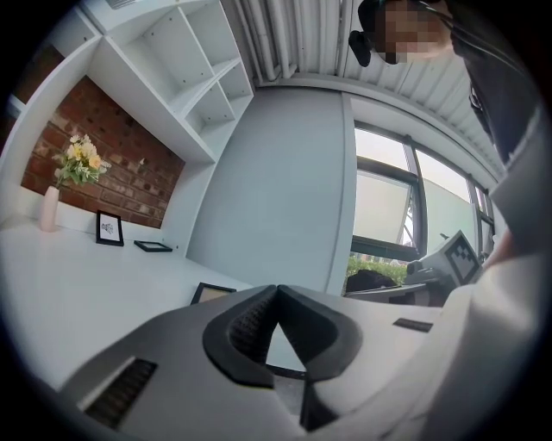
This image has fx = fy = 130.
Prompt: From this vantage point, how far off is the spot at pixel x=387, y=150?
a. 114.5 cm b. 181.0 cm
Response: a. 114.5 cm

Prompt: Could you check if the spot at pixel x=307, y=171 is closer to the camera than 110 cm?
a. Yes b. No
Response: a. Yes

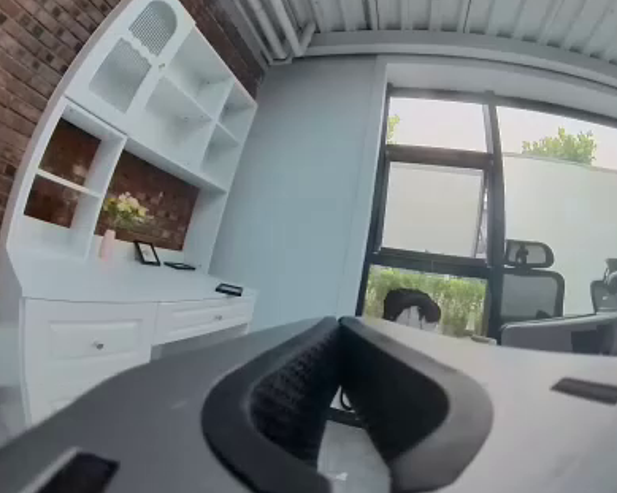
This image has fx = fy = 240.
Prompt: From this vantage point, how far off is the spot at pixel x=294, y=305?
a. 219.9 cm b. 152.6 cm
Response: b. 152.6 cm

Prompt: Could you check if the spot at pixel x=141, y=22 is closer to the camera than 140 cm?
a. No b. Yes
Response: b. Yes

